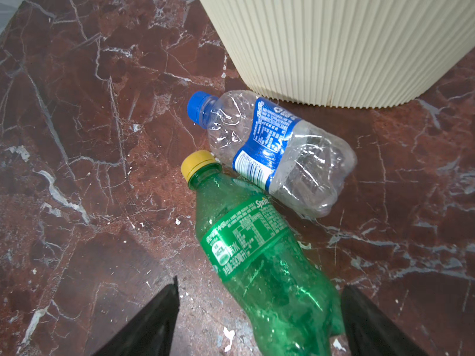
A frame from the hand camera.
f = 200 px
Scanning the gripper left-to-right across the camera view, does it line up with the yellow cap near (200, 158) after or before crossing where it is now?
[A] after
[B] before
B
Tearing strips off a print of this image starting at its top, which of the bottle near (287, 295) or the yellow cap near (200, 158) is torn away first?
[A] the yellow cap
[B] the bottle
A
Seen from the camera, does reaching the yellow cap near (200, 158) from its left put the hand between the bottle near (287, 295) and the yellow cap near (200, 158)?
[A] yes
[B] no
B
